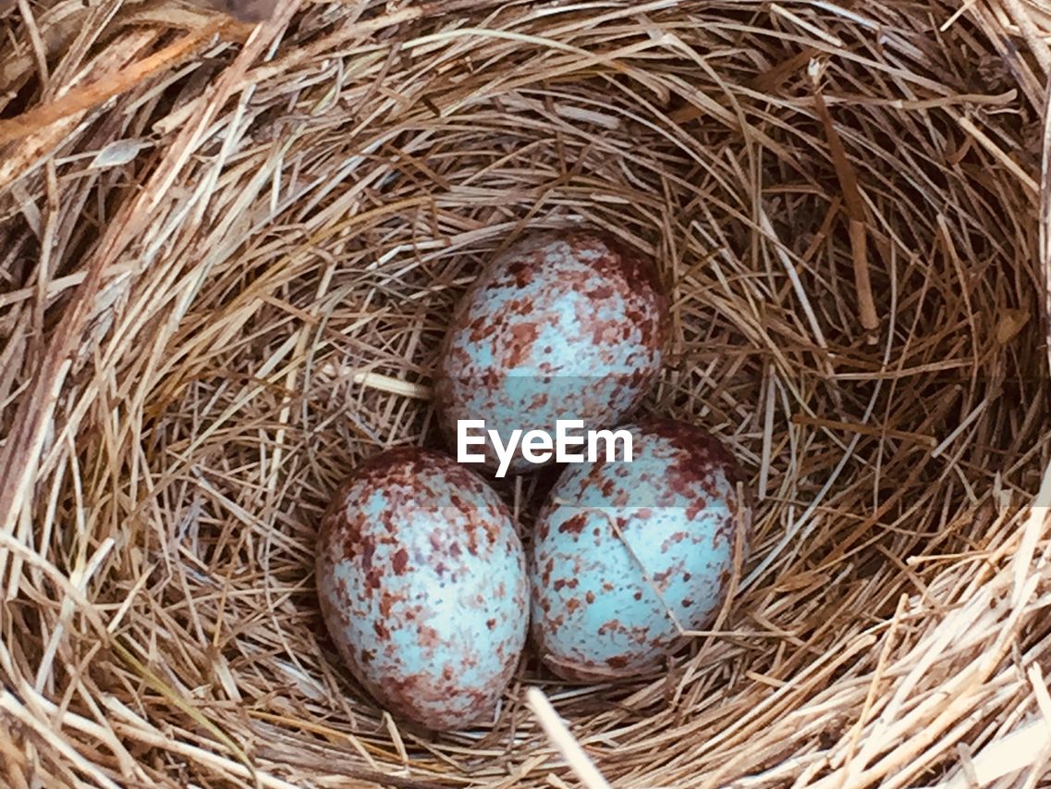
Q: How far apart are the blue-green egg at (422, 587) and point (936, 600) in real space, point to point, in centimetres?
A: about 3.6 centimetres
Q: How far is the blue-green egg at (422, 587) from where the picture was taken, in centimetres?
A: about 12.9 centimetres
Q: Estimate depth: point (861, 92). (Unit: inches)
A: about 5.2 inches
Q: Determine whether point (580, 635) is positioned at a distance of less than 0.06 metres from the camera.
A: no
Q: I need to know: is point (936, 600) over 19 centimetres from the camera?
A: no
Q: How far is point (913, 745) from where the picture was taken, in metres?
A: about 0.116 metres
